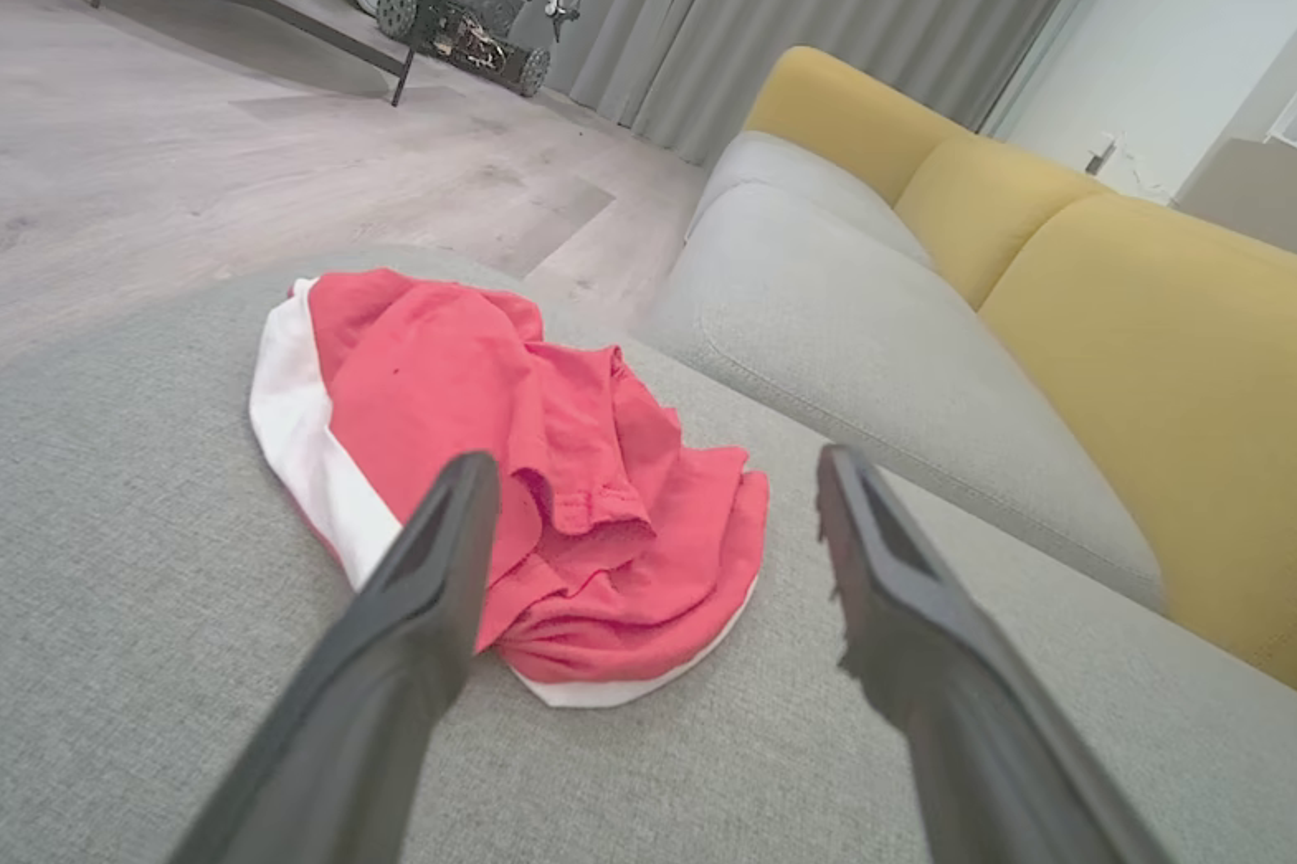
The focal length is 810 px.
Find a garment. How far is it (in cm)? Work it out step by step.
Location: (412, 374)
Edge pixels: (263, 333), (736, 617)
Apparent size = √((736 - 263)² + (617 - 333)²) = 552 px
Actual size ≈ 22.1 cm
Depth = focal length · actual size / apparent size = 810 · 22.1 / 552 = 32.4 cm
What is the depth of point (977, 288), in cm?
178.4
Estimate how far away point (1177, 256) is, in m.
1.146
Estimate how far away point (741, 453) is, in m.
0.385
